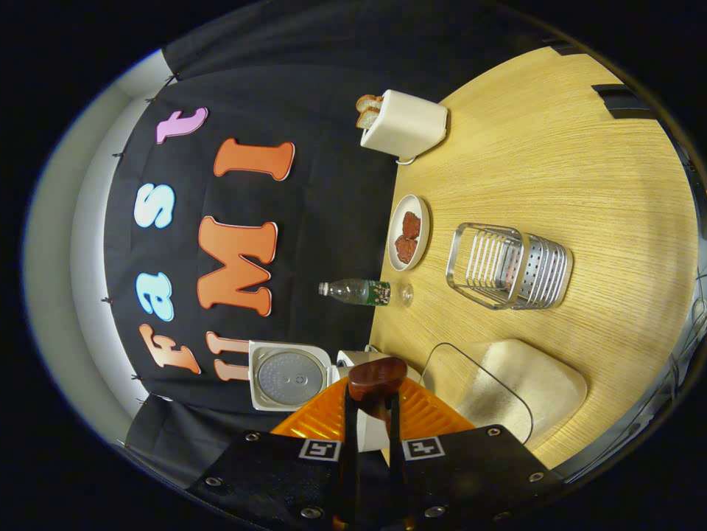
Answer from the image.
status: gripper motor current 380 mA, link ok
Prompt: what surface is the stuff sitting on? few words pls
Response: A light wood-grain tabletop

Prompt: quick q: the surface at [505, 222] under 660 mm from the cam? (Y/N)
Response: Y

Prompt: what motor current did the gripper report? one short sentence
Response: The gripper motor current is 380 mA.

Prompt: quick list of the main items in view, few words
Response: Toaster with bread, bottle, metal basket, dish of food

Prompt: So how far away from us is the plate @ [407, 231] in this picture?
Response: about 581 mm

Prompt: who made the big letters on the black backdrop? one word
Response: Unknown

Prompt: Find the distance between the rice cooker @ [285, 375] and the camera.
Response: about 536 mm

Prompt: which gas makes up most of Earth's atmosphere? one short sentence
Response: Nitrogen makes up most of Earth's atmosphere.

